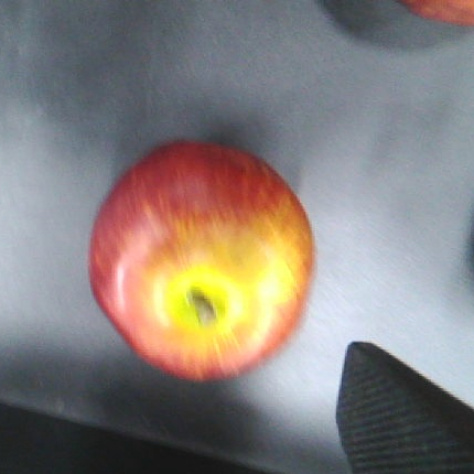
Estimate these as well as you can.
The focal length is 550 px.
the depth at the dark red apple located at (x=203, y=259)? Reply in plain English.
The depth of the dark red apple located at (x=203, y=259) is 14.6 cm.
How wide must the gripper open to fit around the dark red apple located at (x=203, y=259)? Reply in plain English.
Side to side, the width of the dark red apple located at (x=203, y=259) is about 6.4 cm.
